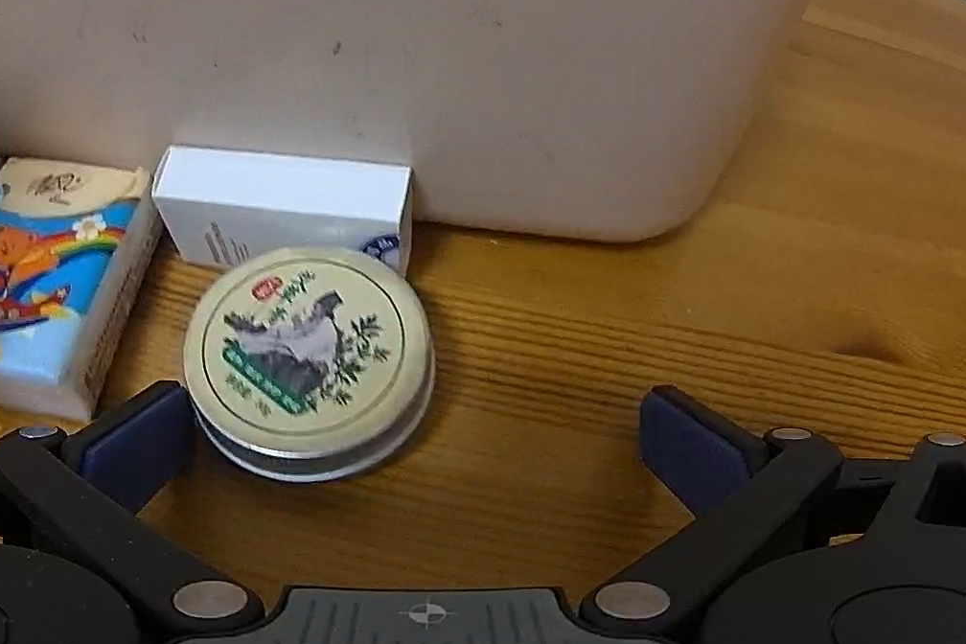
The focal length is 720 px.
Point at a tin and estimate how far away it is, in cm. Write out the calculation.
Pixel: (308, 353)
Endpoints: (183, 384), (433, 344)
Size in the image = sqrt((433 - 183)^2 + (384 - 344)^2) = 253 px
True size: about 5.2 cm
Depth = focal length * true size / size in the image = 720 * 5.2 / 253 = 14.8 cm
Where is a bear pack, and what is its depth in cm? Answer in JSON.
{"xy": [34, 280], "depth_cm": 14.7}
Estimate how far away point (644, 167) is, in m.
0.16
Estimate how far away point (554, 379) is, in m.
0.17
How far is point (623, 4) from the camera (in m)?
0.12
